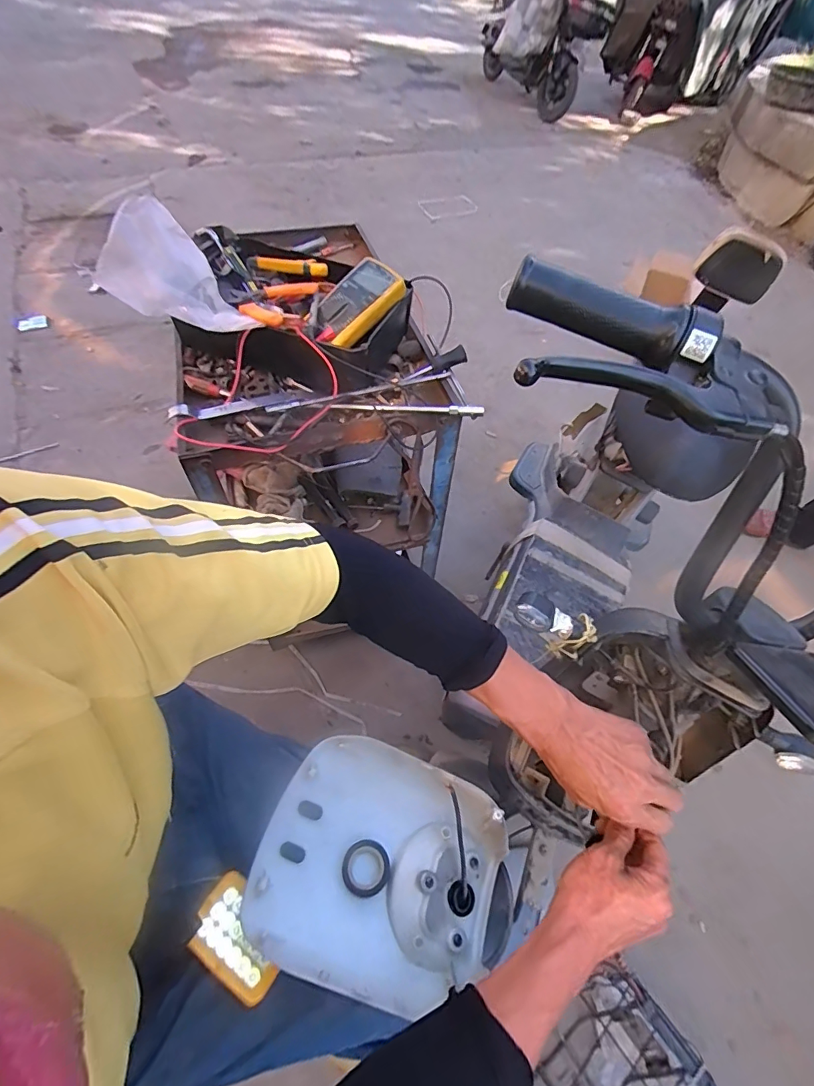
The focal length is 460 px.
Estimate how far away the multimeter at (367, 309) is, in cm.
71.0
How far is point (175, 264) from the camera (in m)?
0.592
